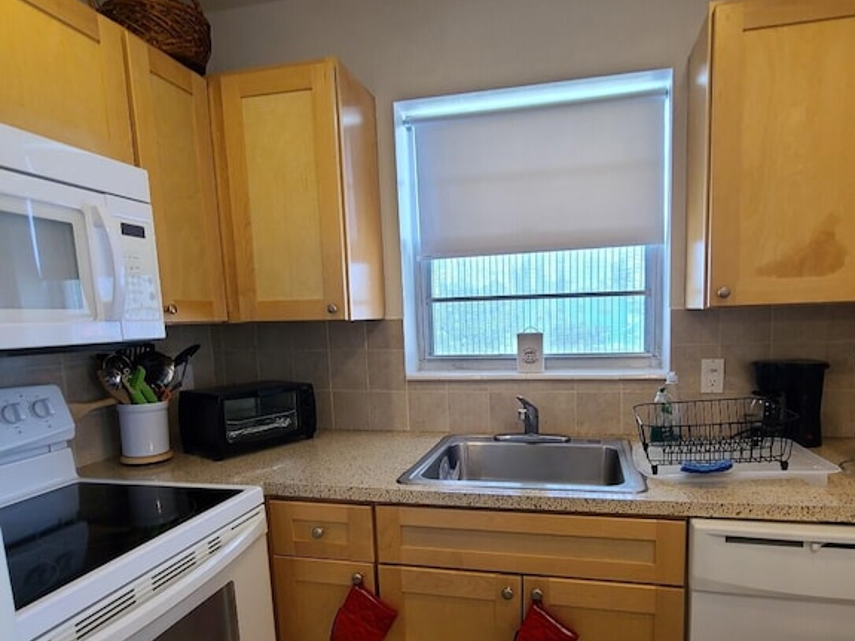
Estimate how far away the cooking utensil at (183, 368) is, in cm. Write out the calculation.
Edges: (196, 343), (173, 389)
Real span ≈ 17.7 cm
Span in pixels = √((196 - 173)² + (389 - 343)²) = 51 px
Focal length ≈ 520 px
Depth = focal length · real span / span in pixels = 520 · 17.7 / 51 = 180.5 cm
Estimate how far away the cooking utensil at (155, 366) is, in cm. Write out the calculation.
Edges: (144, 348), (170, 386)
Real span ≈ 15.4 cm
Span in pixels = √((170 - 144)² + (386 - 348)²) = 46 px
Depth = focal length · real span / span in pixels = 520 · 15.4 / 46 = 174.1 cm
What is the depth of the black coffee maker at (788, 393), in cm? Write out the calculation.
Edges: (804, 359), (804, 447)
Real span ≈ 27.7 cm
Span in pixels = 447 - 359 = 88 px
Depth = focal length · real span / span in pixels = 520 · 27.7 / 88 = 163.7 cm
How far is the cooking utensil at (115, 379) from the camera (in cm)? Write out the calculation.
Edges: (120, 349), (120, 403)
Real span ≈ 17.1 cm
Span in pixels = 403 - 349 = 54 px
Depth = focal length · real span / span in pixels = 520 · 17.1 / 54 = 164.7 cm
